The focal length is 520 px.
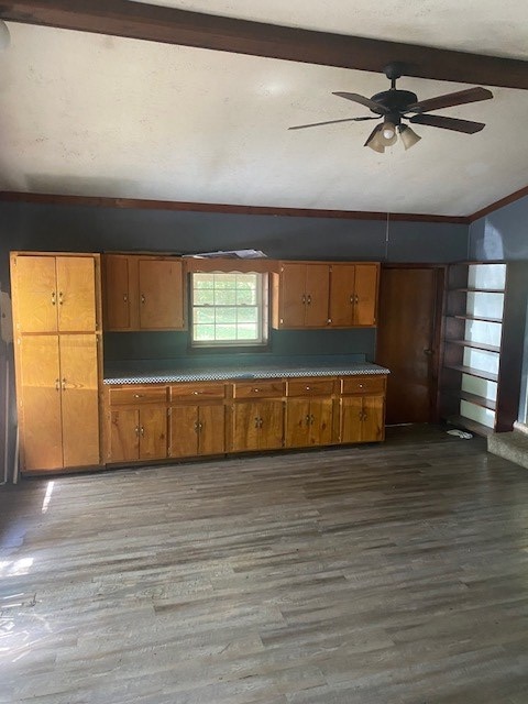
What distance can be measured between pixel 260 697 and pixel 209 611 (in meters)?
0.67

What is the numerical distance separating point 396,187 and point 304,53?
8.73ft

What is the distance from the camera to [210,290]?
221 inches

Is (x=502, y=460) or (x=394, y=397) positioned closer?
(x=502, y=460)

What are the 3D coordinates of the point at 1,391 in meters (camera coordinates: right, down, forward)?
(-2.40, 0.36, 4.77)

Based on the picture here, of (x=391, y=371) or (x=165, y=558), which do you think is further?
(x=391, y=371)

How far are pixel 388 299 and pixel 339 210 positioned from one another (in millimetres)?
1238

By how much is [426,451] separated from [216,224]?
325 centimetres

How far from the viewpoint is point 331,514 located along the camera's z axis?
13.3ft

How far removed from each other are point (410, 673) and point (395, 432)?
3.84m

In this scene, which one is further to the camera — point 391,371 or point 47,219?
point 391,371

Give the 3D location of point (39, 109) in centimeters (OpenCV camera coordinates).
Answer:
(-153, -165, 356)

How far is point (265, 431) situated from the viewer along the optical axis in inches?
207

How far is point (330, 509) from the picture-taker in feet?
13.5

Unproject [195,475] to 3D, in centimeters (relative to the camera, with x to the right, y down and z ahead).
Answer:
(-63, 114, 480)

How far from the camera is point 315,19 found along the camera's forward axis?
2740 mm

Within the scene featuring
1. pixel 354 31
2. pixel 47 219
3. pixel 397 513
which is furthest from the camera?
pixel 47 219

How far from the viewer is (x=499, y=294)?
5.75m

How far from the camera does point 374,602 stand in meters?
2.97

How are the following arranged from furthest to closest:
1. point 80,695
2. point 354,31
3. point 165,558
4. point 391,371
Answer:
point 391,371 > point 165,558 > point 354,31 > point 80,695

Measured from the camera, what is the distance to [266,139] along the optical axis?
163 inches

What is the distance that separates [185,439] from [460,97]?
3.63 metres

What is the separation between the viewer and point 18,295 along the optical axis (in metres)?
4.44
